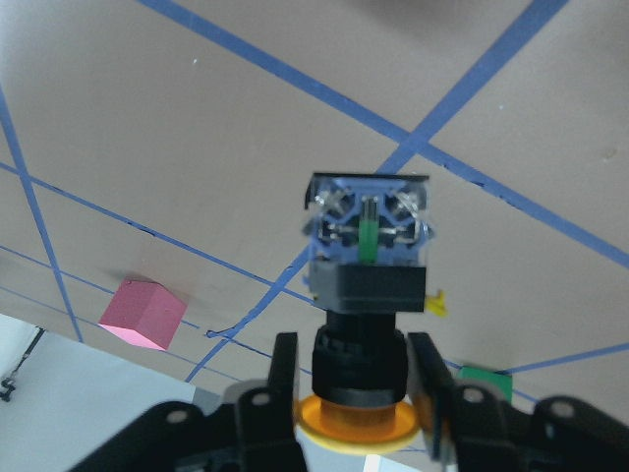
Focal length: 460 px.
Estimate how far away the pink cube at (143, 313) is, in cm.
51.8
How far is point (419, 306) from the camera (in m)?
0.127
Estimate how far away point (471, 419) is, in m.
0.095
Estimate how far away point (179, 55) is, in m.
0.227
